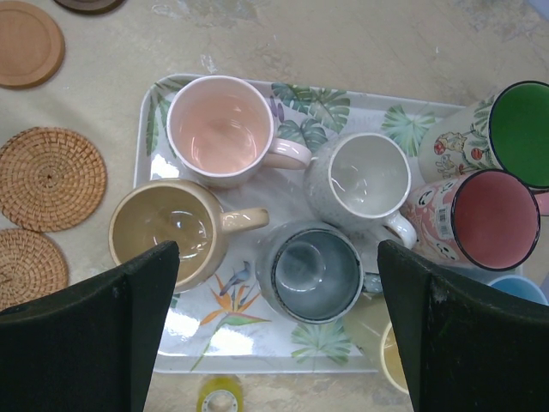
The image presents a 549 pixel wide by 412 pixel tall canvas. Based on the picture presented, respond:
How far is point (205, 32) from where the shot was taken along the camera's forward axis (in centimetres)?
37.7

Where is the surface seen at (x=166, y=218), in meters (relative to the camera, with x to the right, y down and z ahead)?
(-0.113, 0.008, 0.336)

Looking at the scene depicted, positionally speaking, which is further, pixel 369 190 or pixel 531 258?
pixel 531 258

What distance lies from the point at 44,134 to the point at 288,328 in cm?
32.5

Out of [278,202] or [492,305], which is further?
[278,202]

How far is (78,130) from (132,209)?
0.142m

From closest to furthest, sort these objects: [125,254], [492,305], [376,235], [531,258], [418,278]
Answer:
[492,305], [418,278], [125,254], [376,235], [531,258]

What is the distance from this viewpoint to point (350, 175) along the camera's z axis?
0.380 m

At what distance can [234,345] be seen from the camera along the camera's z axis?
35.6 cm

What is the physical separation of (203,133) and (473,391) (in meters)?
0.323

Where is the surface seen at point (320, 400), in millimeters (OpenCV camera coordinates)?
(45, 211, 372)

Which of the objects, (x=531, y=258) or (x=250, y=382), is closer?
(x=250, y=382)

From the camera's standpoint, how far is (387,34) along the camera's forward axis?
41.3 cm

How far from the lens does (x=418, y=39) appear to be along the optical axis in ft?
1.378

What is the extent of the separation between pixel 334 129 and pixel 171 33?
0.692ft

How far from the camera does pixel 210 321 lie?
1.160 feet

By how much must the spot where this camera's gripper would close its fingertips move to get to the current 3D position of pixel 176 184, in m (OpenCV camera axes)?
(-0.082, -0.037, 0.120)

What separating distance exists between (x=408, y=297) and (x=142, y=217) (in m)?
0.252

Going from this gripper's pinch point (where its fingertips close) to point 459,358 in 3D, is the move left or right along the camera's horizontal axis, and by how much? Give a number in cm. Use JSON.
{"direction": "right", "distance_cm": 4.6}

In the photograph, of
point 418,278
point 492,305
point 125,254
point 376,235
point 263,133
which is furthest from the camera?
point 376,235

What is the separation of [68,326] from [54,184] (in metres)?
0.327

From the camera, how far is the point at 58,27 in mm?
352

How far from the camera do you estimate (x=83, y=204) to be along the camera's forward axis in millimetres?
342

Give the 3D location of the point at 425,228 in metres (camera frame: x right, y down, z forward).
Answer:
(0.132, 0.017, 0.307)

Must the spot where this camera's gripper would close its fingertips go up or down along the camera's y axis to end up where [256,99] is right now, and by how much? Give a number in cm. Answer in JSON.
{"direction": "up", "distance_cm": 11.1}

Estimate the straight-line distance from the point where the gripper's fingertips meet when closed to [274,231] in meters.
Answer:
0.210

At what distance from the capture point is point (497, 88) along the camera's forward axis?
0.434 m
